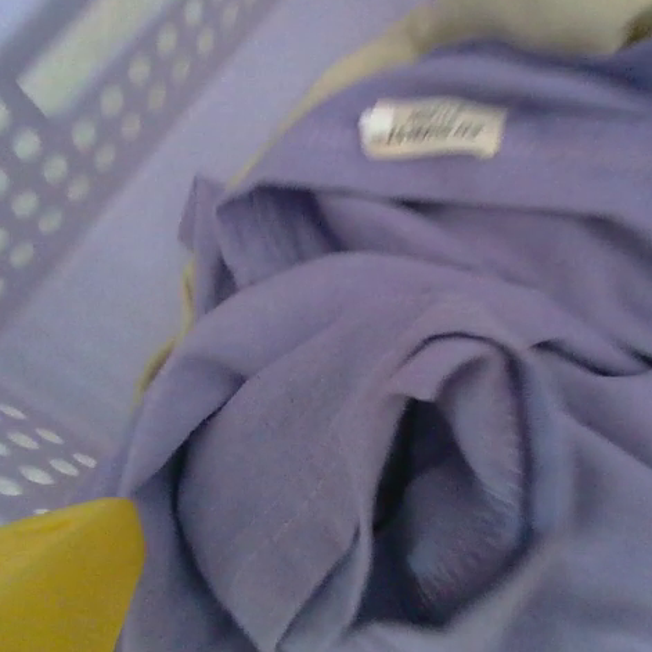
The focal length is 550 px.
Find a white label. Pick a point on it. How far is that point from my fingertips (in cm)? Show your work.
Where the fingertips would meet: at (406, 527), depth: about 9.3 cm
White label: at (429, 126), depth: about 16.6 cm
Forward = object depth - fingertip depth = 16.6 - 9.3 = 7.3 cm
Right of the fingertips: about 0.8 cm
Down from the fingertips: about -9.5 cm
Distance = sqrt(forward^2 + right^2 + down^2) = sqrt(7.3^2 + 0.8^2 + (-9.5)^2) = 12.0 cm
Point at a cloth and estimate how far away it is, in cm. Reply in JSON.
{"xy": [457, 381], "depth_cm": 10.3}
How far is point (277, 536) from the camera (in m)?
0.108
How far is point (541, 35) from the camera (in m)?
0.156
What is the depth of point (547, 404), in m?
0.101
